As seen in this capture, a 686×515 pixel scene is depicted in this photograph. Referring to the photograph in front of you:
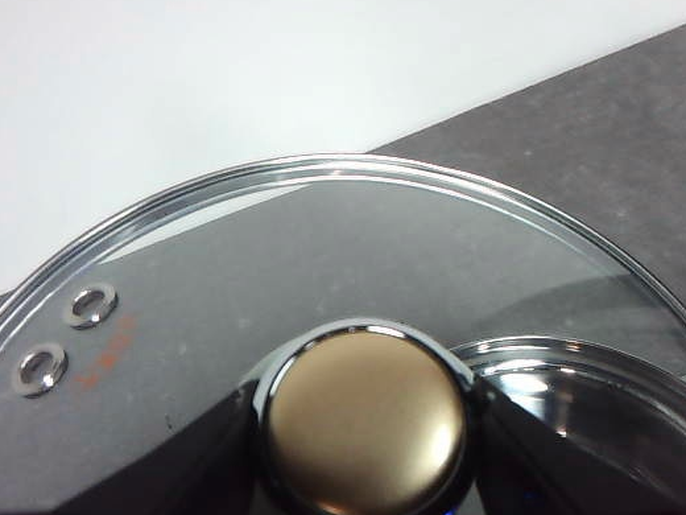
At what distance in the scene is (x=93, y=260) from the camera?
0.704ft

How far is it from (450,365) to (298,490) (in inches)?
1.42

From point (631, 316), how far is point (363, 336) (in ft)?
0.379

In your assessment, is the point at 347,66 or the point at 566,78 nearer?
the point at 347,66

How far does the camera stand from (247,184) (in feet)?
0.724

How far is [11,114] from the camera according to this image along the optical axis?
629 millimetres

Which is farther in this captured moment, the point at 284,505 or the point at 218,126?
the point at 218,126

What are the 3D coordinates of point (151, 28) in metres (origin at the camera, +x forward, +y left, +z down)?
(0.630, 0.195, -0.233)

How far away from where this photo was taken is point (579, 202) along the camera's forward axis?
668 millimetres

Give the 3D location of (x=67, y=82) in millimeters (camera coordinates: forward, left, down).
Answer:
(632, 280, -178)

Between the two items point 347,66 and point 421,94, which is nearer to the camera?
point 347,66

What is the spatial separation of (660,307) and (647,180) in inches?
21.84

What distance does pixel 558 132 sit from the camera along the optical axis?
2.531 feet

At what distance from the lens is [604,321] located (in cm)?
19.2

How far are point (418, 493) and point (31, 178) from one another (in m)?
0.691

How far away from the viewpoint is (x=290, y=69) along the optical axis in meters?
0.718

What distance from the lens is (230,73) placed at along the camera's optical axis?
0.692m
